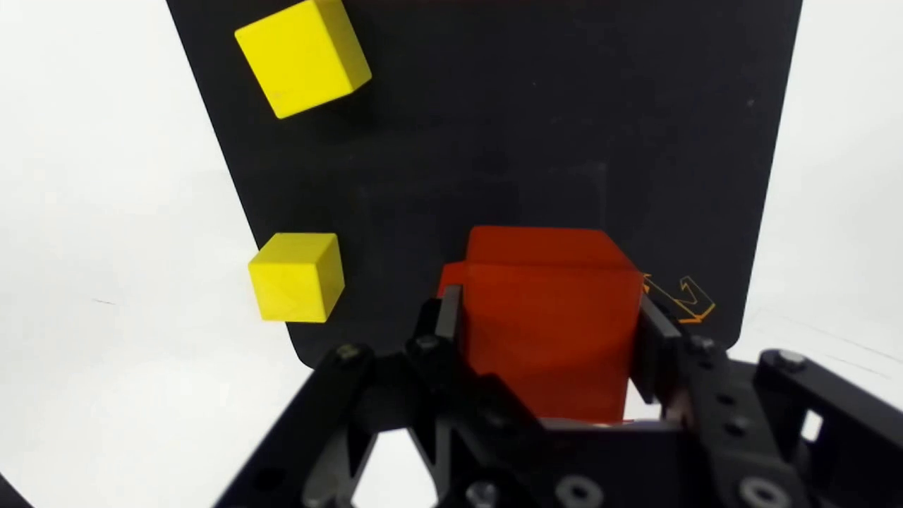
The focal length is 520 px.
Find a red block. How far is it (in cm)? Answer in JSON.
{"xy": [550, 279], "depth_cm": 15.1}
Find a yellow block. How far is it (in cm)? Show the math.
Position in the image: (296, 265)
Endpoints: (251, 277), (343, 277)
Span in pixels = 343 - 251 = 92 px
Real span ~ 6.6 cm
Distance from the camera = focal length * real span / span in pixels = 520 * 6.6 / 92 = 37.3 cm
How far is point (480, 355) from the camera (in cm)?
16.0
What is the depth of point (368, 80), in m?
0.318
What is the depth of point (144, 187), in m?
0.387
